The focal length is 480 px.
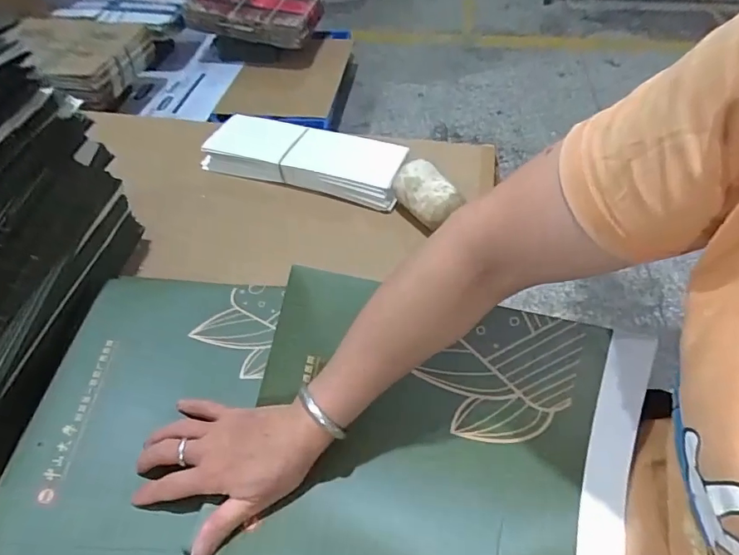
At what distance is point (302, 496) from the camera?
0.39 meters

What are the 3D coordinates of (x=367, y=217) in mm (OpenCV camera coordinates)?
(-3, -80, 634)

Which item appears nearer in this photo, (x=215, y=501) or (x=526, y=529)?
(x=526, y=529)

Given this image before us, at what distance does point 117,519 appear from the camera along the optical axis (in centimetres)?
39.4

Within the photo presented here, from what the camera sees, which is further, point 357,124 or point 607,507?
point 357,124

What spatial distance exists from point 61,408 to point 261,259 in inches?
11.61

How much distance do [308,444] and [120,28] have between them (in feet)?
5.83

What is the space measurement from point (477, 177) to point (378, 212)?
17.4 cm

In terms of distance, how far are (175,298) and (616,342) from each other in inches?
17.19

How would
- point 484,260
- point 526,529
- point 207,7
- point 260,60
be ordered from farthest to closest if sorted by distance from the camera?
point 260,60 → point 207,7 → point 526,529 → point 484,260

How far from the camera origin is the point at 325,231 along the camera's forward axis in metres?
0.64

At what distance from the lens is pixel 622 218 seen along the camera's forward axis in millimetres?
234

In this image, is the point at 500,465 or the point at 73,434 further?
the point at 73,434

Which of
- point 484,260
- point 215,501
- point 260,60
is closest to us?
point 484,260

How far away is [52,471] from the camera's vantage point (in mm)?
409

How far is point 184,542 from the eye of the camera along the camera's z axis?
38.4 centimetres

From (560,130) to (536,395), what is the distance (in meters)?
2.08

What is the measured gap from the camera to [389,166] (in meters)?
0.69

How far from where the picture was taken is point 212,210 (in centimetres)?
65.5

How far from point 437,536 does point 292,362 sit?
0.635 ft

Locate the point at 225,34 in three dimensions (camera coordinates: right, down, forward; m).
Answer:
(-0.566, -0.953, 1.875)

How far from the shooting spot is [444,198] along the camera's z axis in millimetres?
568

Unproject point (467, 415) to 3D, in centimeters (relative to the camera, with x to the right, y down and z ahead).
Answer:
(8.3, 11.7, 40.8)
